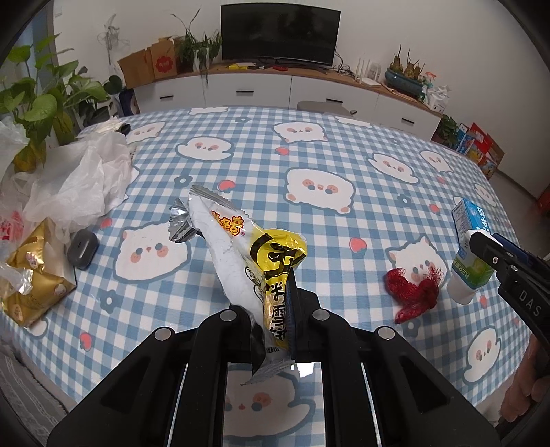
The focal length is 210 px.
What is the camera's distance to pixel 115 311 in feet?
0.57

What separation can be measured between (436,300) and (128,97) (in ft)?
6.26

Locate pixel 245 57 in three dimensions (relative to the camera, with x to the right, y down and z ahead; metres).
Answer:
(-0.179, -1.107, 1.061)

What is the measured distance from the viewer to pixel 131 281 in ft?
0.65

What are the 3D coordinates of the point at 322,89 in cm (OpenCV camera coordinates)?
(31.2, -84.9, 110.2)

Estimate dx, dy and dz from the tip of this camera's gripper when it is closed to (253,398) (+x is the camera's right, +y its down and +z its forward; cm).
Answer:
(-1.8, 12.0, 1.2)

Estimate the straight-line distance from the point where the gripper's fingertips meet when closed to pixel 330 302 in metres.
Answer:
0.10

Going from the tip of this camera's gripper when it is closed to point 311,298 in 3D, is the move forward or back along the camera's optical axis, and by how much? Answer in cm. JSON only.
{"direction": "back", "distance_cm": 4.0}

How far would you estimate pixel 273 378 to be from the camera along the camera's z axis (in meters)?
0.15

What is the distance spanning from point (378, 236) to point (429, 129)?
1.59 metres

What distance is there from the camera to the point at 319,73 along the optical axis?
3.510 feet

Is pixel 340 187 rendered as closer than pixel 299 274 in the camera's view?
No

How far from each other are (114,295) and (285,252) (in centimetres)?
21.0

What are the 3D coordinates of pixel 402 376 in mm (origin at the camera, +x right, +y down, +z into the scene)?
(38, 44, 42)

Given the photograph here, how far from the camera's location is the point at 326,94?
1126mm

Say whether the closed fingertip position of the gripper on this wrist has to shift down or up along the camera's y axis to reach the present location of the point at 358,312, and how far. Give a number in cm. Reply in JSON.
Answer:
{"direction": "down", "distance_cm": 5.5}

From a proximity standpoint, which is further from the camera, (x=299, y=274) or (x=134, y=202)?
(x=134, y=202)

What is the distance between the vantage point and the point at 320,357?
0.06 m

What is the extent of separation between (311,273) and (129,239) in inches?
8.98

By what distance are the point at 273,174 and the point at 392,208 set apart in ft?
0.61

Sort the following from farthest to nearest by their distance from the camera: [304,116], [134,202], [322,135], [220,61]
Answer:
[220,61] → [304,116] → [322,135] → [134,202]

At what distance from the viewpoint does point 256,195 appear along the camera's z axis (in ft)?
0.91

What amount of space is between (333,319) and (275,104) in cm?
142.1

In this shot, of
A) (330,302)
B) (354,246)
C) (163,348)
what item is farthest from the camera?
(354,246)

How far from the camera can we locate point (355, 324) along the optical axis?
0.613 ft

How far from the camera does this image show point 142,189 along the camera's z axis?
0.28 meters

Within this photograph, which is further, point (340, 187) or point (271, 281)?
point (340, 187)
